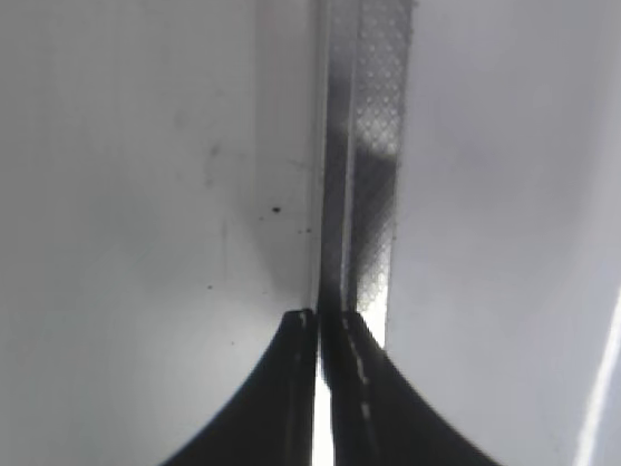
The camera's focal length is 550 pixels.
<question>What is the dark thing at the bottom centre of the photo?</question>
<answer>The gripper's fingers</answer>
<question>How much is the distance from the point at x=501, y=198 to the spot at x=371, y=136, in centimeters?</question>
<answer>Around 3.3 centimetres.</answer>
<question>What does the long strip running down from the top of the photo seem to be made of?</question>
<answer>It seems to be made of metal, or of plastic with a shiny, metallic look.</answer>
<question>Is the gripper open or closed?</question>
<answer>Closed, or very nearly so</answer>
